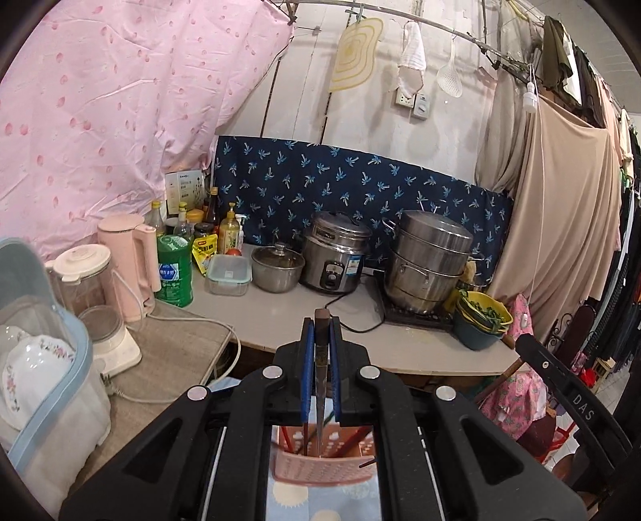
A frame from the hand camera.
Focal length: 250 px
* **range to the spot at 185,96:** 62.8 centimetres.
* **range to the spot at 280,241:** 117.8 centimetres.
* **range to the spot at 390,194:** 102.0 centimetres.
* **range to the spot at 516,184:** 91.0 centimetres.
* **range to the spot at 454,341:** 76.9 centimetres.
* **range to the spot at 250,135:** 105.3 centimetres.
